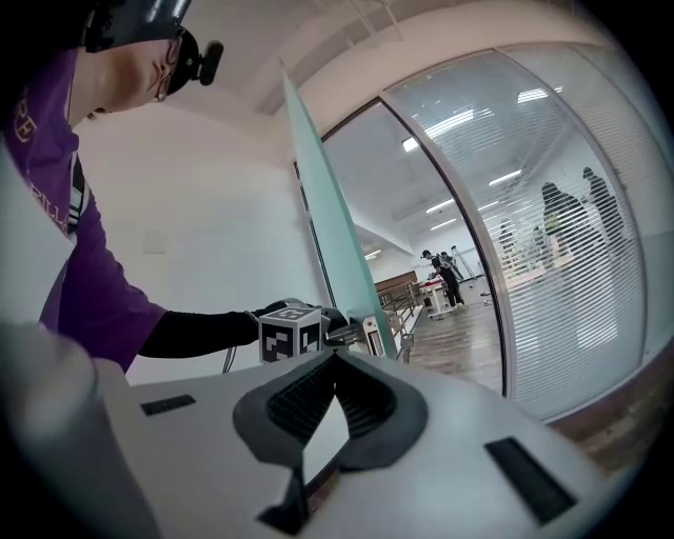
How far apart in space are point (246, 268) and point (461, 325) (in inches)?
133.74

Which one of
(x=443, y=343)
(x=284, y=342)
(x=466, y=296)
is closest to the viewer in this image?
(x=284, y=342)

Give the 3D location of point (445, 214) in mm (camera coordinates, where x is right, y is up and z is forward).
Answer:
(3573, 1872, 4399)

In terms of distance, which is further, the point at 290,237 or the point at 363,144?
the point at 363,144

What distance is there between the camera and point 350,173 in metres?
2.850

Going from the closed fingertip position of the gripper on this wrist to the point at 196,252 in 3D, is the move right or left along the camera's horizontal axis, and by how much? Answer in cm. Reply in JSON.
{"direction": "left", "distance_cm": 58.9}

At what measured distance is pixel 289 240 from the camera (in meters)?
1.001

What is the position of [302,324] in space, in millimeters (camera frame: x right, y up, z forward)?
(-40, -65, 186)

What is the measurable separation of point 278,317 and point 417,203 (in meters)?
5.685

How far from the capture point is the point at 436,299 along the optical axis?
3.412m

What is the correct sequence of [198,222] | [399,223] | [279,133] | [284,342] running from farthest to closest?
[399,223] > [279,133] > [198,222] > [284,342]

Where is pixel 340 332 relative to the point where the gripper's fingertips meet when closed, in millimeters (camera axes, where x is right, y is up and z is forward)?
(16, -65, 191)

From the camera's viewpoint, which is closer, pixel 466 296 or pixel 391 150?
pixel 391 150

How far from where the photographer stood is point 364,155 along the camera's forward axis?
2.525 metres

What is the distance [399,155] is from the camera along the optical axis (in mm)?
2677

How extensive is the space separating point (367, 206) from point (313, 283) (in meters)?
3.212

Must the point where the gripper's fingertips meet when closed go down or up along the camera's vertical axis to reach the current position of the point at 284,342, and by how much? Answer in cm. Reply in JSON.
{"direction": "down", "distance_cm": 3.2}

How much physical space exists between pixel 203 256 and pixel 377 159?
3.316 meters

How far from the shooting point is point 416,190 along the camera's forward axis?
12.923ft

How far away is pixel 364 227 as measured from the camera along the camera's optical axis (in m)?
2.990

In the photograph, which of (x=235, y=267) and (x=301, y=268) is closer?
(x=235, y=267)

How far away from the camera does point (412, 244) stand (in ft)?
16.355

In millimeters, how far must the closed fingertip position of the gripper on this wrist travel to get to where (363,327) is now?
175

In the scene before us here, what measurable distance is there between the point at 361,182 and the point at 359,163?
1.805 feet

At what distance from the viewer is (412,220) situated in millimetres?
4871

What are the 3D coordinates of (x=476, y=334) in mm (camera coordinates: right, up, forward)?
(2194, -975, 1908)

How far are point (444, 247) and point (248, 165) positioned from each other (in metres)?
5.565
